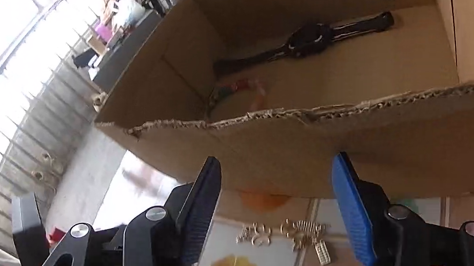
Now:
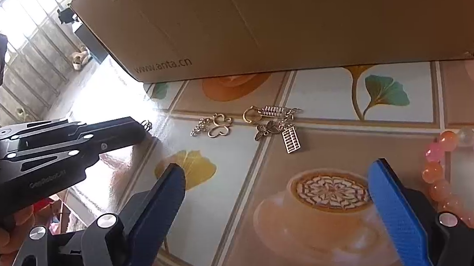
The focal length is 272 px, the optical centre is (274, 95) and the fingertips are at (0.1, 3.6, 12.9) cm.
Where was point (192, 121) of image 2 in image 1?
[235, 227]
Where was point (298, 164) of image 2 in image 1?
out of view
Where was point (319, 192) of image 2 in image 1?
out of view
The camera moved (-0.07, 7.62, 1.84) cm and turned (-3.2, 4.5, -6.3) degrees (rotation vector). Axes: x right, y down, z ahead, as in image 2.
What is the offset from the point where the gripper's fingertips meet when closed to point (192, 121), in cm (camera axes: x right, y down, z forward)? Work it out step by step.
Match in image 1: (235, 227)
Lens distortion: too large to triangulate
Depth by eye ≈ 19.1 cm
Right of the camera ≈ -5.9 cm
Down from the camera ≈ 1.9 cm
Offset = (right, down, depth) - fingertips = (-5.9, 1.9, 19.1) - (0.1, 3.6, 12.9) = (-6.0, -1.7, 6.2) cm
Between the fingers? no
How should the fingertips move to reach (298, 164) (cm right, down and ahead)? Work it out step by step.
Match in image 1: out of view, so can't triangulate
Depth by eye ≈ 13.9 cm
Right of the camera = (x - centre x) × depth / focal length = (298 - 274) × 13.9 / 272 = 1.2 cm
Down from the camera = (y - centre y) × depth / focal length = (164 - 95) × 13.9 / 272 = 3.5 cm
Offset = (right, down, depth) - fingertips = (1.2, 3.5, 13.9) - (0.1, 3.6, 12.9) = (1.1, -0.1, 1.0) cm
Between the fingers? maybe
